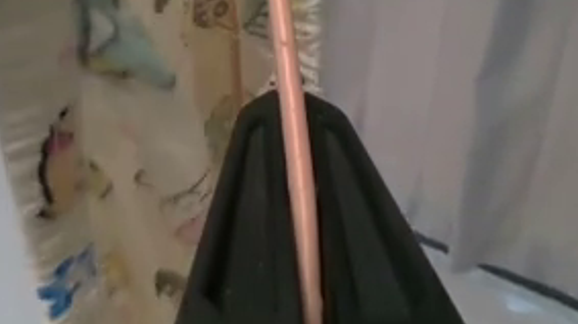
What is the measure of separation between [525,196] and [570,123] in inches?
8.19

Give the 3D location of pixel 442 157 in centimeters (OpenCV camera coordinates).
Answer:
(33.9, -1.1, 151.7)

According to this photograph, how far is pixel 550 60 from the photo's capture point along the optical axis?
126.5 centimetres

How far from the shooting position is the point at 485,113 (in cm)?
136.9

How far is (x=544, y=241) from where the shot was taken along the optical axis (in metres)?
1.483

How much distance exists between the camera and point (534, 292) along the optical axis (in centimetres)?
154.6

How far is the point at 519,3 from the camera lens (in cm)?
122.7

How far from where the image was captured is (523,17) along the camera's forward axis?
4.067 ft

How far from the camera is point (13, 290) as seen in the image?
1.480m

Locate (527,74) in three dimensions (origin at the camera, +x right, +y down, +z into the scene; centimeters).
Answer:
(45.4, -16.9, 129.6)

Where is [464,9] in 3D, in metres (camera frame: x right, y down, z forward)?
(0.337, -0.297, 1.295)

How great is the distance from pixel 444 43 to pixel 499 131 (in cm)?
21.2

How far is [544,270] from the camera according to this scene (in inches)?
59.94

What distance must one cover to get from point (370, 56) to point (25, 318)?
953mm

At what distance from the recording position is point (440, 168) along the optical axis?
1.535m
